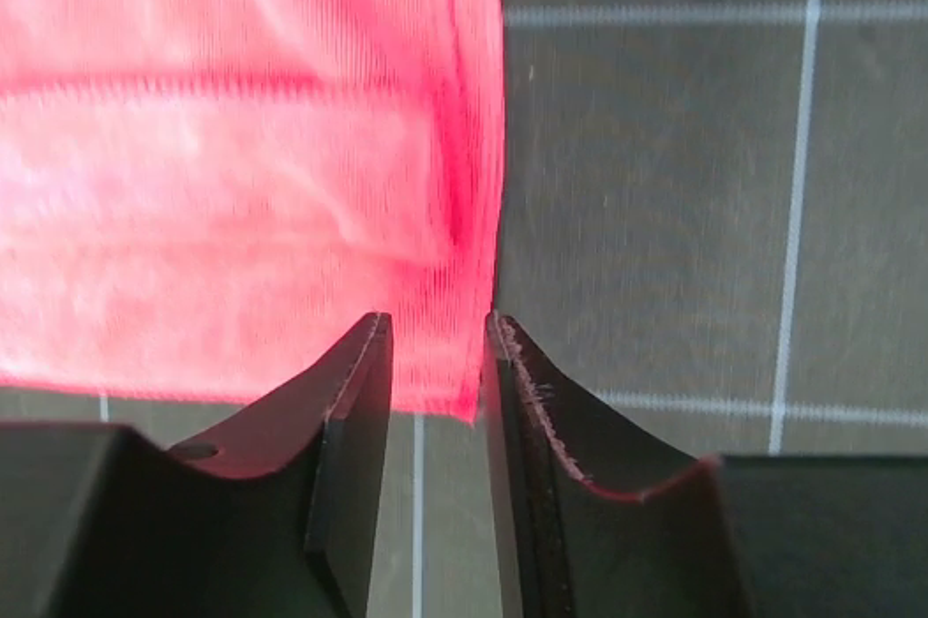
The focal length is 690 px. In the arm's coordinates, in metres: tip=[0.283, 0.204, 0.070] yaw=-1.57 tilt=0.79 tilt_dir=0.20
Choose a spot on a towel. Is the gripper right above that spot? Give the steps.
Towel: pixel (191, 62)
Spot straight below the gripper: (472, 295)
Error right in the picture ≈ -0.080 m
Error up in the picture ≈ 0.067 m
Picture right, in the arm's axes = (cos(yaw), sin(yaw)) = (cos(-1.57), sin(-1.57)) = (0.001, -1.000)
Picture up, in the arm's axes = (-sin(yaw), cos(yaw)) = (1.000, 0.001)
Move = error right * picture right + error up * picture up = -0.080 * (0.001, -1.000) + 0.067 * (1.000, 0.001) = (0.067, 0.080) m
Target = tip + move = (0.283, 0.204) + (0.067, 0.080) = (0.350, 0.284) m
Length of the move = sqrt(0.067^2 + 0.080^2) = 0.104 m
Lined up (within 0.02 m)? 0.104 >= 0.02, so no
